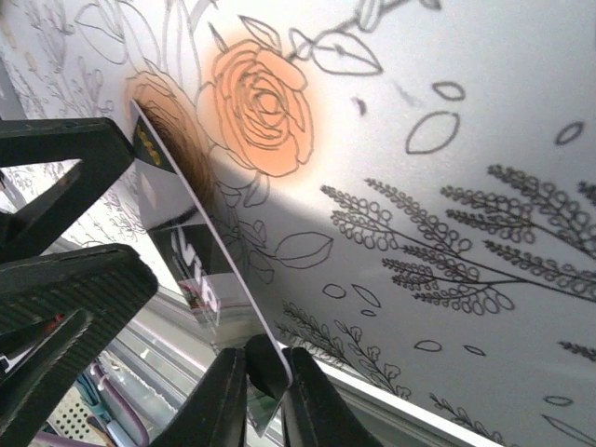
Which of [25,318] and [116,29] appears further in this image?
[116,29]

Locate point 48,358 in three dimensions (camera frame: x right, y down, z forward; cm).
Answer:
(-5.7, 3.1, 8.5)

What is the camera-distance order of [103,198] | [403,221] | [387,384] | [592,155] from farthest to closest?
[103,198]
[387,384]
[403,221]
[592,155]

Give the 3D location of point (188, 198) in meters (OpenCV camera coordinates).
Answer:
(-0.029, -0.007, 0.104)

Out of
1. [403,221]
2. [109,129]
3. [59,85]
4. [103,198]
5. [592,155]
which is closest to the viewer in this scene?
[592,155]

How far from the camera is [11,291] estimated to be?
7.0cm

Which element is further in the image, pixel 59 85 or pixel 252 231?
pixel 59 85

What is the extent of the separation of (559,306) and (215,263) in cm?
7.4

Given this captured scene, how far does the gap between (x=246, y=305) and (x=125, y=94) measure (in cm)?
6.8

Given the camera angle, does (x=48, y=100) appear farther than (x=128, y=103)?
Yes

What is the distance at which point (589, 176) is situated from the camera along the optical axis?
47mm

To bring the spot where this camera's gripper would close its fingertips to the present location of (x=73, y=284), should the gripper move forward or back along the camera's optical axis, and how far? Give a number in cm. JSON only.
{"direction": "back", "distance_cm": 1.9}

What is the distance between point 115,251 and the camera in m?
0.079

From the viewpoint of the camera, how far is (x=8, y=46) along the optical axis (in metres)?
0.155

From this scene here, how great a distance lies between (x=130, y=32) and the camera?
0.303 feet

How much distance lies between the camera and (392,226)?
0.068 meters

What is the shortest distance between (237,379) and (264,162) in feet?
0.142

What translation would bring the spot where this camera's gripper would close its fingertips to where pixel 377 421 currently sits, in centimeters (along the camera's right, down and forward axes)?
(2.6, 1.3, 0.4)

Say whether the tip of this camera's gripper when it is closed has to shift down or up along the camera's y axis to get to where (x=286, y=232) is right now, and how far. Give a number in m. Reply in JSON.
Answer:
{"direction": "up", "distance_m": 0.033}

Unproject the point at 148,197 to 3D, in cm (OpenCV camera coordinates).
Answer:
(-4.9, -0.8, 12.6)

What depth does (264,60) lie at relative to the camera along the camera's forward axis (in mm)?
69

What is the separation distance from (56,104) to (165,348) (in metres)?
0.123

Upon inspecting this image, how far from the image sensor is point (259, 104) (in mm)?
75

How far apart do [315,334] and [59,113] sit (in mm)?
134

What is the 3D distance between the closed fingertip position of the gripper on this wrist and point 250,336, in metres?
0.009

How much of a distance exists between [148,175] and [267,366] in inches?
2.65

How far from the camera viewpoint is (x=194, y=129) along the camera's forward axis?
9.4cm
